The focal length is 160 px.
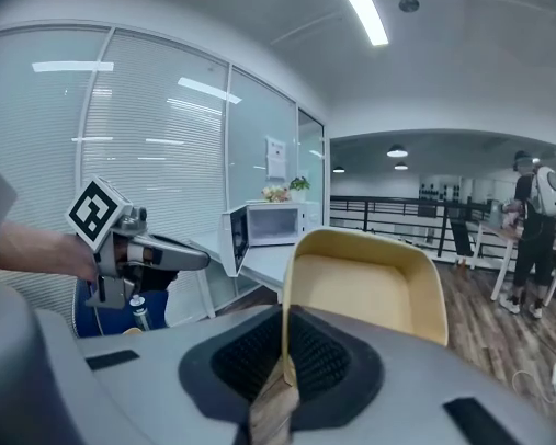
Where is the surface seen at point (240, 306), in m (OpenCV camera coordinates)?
(-0.394, 0.867, 1.596)

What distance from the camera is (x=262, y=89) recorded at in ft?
5.138

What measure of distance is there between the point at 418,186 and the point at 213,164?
4.306 metres

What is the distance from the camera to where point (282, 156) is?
1.928m

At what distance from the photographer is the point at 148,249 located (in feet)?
0.576

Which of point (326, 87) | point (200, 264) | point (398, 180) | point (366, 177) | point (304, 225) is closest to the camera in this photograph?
point (200, 264)

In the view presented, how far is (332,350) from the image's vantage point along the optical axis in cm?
6.1

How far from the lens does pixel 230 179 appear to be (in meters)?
1.453

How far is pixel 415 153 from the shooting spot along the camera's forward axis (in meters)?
2.981

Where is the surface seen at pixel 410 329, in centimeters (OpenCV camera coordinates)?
(14.1, 11.7, 12.8)

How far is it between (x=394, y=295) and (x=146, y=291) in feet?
1.058

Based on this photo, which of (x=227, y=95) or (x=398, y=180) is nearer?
(x=227, y=95)

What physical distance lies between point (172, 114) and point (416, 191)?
15.279 feet

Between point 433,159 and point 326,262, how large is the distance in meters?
4.539

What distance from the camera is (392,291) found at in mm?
147

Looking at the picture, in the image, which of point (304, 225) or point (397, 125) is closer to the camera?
point (304, 225)

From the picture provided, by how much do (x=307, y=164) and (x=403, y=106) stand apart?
6.087 feet

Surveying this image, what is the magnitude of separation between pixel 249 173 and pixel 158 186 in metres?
0.844

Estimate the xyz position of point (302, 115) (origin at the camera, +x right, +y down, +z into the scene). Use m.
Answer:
(0.351, -1.645, 2.257)

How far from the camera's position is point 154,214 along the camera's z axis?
39.77 inches

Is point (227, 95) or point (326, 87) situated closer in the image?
point (227, 95)

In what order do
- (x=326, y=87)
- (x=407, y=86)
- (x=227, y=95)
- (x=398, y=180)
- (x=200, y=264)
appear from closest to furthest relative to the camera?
(x=200, y=264)
(x=227, y=95)
(x=407, y=86)
(x=326, y=87)
(x=398, y=180)

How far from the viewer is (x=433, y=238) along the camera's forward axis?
2.258m
